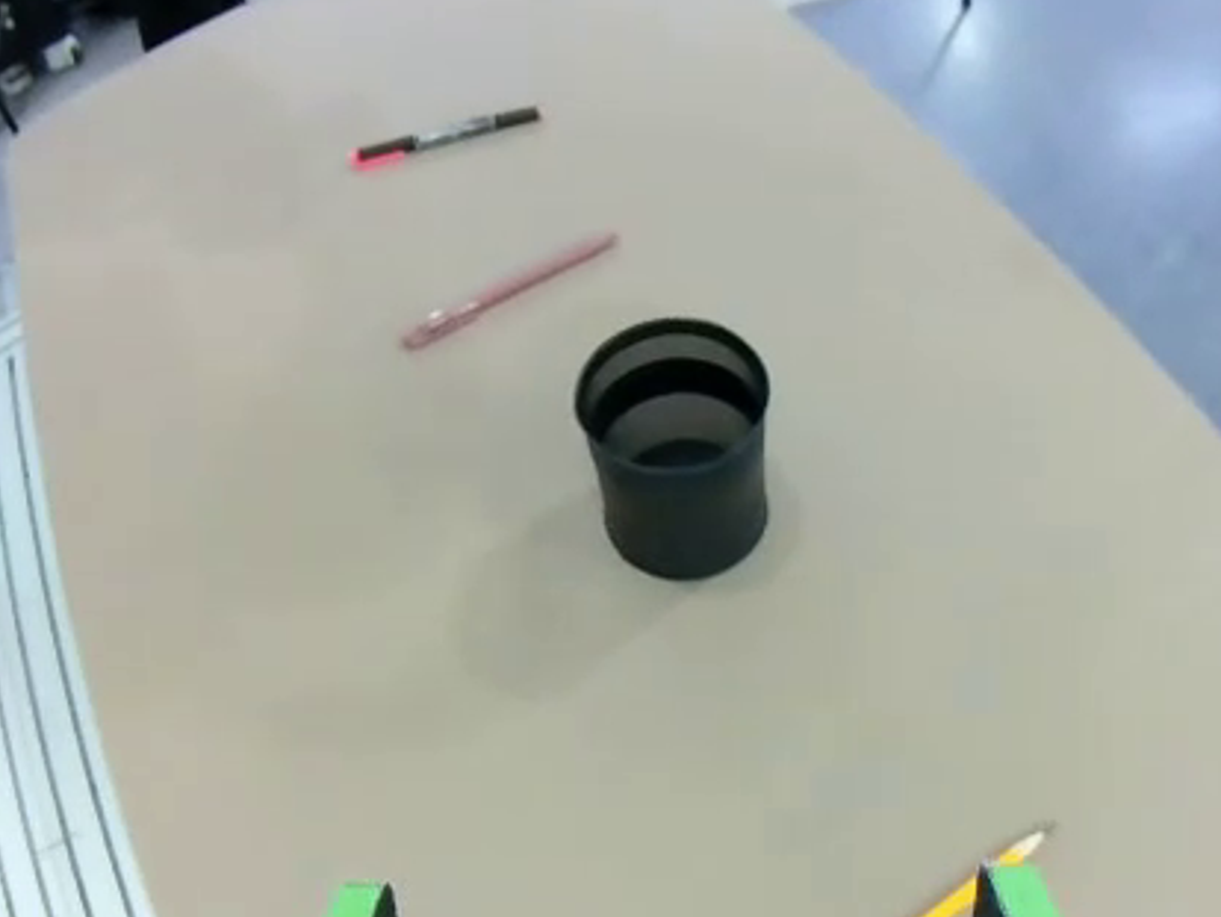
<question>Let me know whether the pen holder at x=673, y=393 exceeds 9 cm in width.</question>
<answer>No.</answer>
